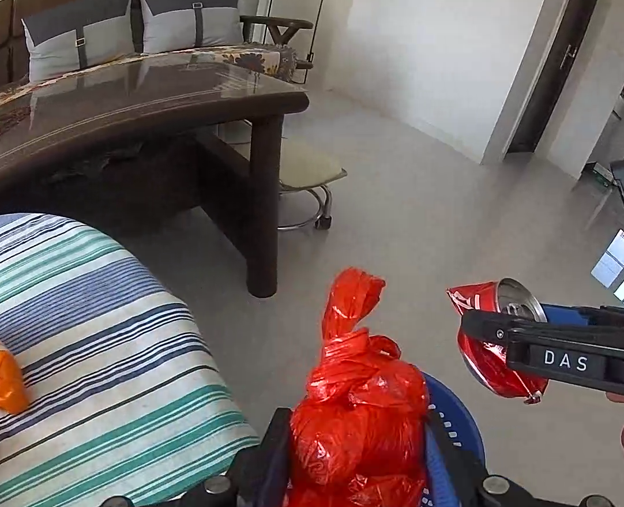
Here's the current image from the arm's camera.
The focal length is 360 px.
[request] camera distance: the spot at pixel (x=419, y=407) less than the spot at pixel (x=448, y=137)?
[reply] Yes
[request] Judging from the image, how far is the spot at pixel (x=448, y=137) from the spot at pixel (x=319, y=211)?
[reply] 144.5 centimeters
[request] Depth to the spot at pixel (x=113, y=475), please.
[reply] 13.4 centimeters
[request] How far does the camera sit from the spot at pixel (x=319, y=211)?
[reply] 104.1 centimeters
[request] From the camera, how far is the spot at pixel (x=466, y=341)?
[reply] 20.1 centimeters
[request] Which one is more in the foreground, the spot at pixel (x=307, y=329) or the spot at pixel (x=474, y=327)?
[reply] The spot at pixel (x=474, y=327)
